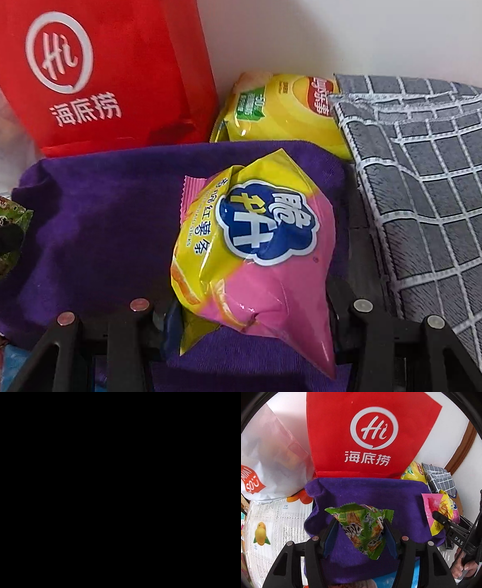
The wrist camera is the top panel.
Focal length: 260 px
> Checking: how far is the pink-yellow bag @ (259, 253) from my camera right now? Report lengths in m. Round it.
0.08
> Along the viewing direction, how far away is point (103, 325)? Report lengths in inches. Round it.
3
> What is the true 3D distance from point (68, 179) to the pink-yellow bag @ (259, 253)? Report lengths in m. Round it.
0.28
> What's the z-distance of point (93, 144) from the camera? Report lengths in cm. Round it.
24
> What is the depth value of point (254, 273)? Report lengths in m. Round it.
0.08
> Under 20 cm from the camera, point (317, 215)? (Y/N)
Y
